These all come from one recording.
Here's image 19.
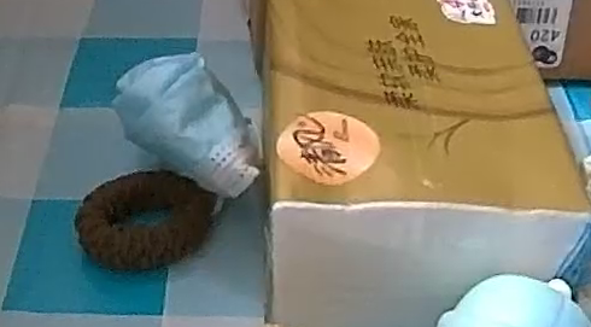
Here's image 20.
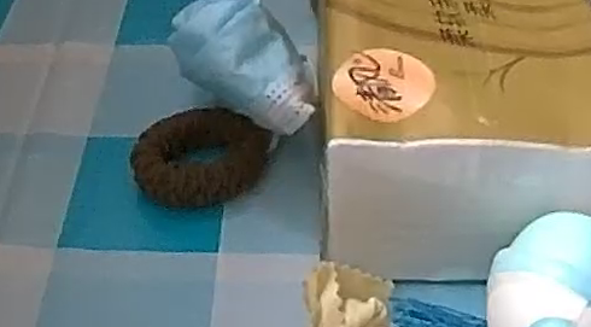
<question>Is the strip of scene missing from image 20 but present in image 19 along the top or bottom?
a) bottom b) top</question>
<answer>b)</answer>
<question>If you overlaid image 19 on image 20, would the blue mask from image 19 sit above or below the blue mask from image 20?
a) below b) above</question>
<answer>a)</answer>
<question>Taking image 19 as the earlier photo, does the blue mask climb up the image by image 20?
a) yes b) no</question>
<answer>a)</answer>
